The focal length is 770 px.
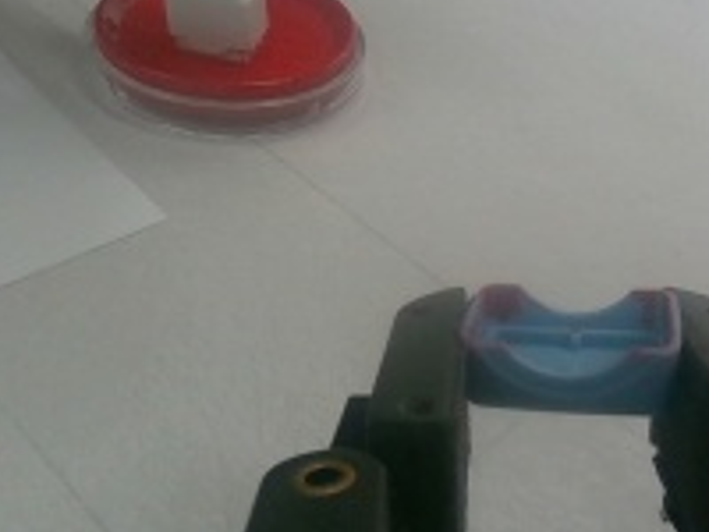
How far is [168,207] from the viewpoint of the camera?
0.207 metres

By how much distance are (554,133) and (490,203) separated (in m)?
0.045

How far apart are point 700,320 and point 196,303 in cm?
12.7

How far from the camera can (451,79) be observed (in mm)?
262

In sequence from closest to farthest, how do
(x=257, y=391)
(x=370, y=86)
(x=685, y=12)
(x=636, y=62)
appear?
(x=257, y=391)
(x=370, y=86)
(x=636, y=62)
(x=685, y=12)

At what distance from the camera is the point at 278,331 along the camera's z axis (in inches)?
7.04

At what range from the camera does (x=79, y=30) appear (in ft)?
0.866

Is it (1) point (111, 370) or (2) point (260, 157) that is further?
(2) point (260, 157)

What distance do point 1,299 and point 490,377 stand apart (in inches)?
5.41

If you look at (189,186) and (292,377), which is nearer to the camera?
(292,377)

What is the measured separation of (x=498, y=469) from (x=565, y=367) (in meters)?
0.085

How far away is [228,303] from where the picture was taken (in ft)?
0.604

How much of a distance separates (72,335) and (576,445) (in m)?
0.110

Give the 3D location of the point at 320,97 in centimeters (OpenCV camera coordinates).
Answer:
(-0.9, -4.9, 23.5)

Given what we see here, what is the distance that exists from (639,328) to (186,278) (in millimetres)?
130

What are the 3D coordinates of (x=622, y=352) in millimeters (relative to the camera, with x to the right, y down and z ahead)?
(27, 9, 76)

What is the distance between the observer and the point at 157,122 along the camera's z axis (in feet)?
0.758

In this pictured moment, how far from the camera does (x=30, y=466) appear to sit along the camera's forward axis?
0.152 m

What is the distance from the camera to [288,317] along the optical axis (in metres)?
0.182

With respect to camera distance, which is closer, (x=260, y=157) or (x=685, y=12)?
(x=260, y=157)

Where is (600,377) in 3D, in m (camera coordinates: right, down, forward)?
(0.025, 0.011, 0.076)

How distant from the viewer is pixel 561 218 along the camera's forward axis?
8.41 inches

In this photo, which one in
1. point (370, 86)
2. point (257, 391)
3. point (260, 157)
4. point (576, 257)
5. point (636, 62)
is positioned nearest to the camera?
point (257, 391)
